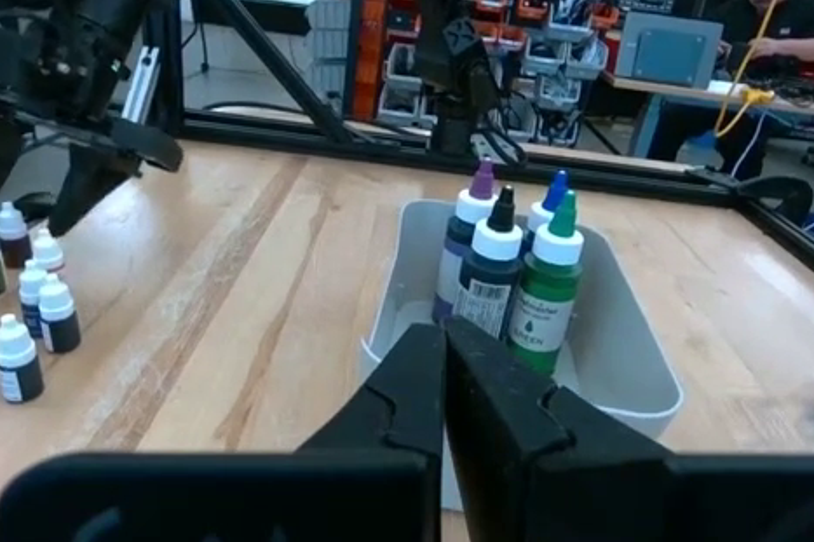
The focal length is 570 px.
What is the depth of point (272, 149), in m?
0.706
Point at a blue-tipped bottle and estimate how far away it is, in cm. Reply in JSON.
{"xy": [544, 208], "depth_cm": 36.0}
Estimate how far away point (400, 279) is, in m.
0.398
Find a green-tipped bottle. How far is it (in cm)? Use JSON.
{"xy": [544, 297], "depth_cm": 33.0}
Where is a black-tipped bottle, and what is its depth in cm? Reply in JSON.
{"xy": [494, 265], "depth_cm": 32.3}
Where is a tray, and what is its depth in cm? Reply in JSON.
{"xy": [614, 368], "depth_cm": 30.9}
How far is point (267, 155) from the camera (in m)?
0.683
